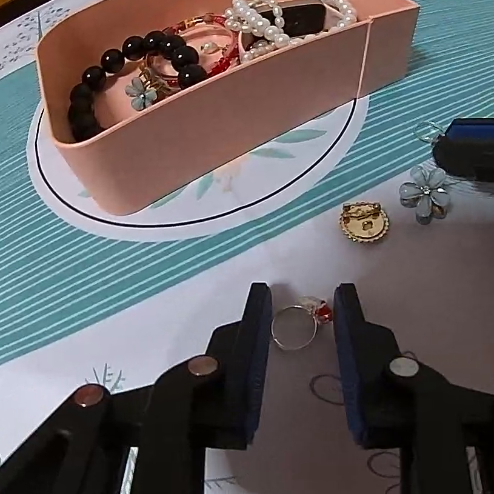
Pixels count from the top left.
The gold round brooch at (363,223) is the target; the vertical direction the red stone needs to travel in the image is up.
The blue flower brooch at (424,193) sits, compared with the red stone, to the right in the photo.
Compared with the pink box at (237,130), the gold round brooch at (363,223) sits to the right in the photo.
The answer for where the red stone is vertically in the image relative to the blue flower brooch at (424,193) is down.
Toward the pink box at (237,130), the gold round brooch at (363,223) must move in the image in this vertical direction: up.
